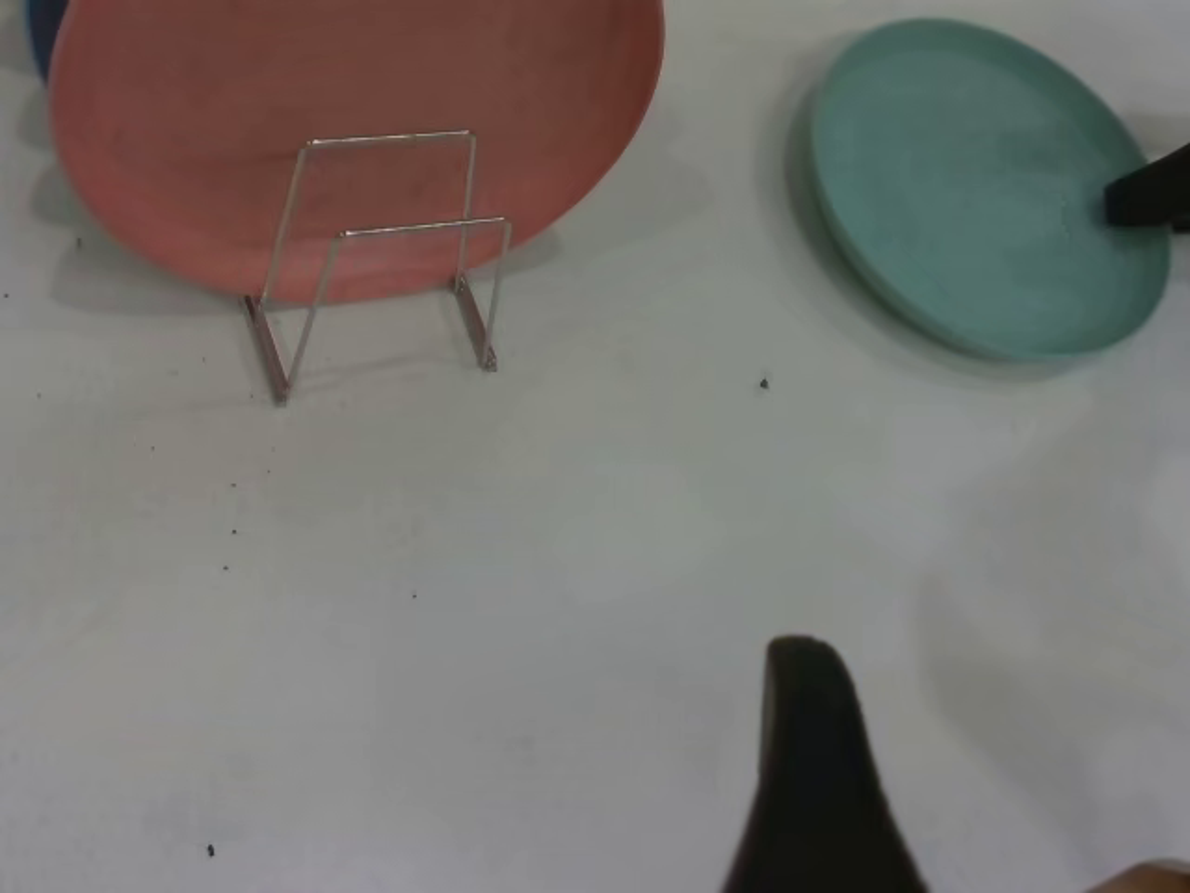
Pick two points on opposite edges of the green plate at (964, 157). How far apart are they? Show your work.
Actual span ≈ 19.7 cm
Opposite edges: (845, 52), (1128, 335)
Apparent span = sqrt((1128 - 845)^2 + (335 - 52)^2) = 400 px
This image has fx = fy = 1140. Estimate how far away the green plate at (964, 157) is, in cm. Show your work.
Depth = focal length * actual span / apparent span = 1140 * 19.7 / 400 = 56.1 cm
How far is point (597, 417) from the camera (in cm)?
47.0
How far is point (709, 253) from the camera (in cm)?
52.1
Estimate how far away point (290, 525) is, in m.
0.414
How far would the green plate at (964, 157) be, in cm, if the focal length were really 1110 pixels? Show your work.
Depth = focal length * actual span / apparent span = 1110 * 19.7 / 400 = 54.7 cm
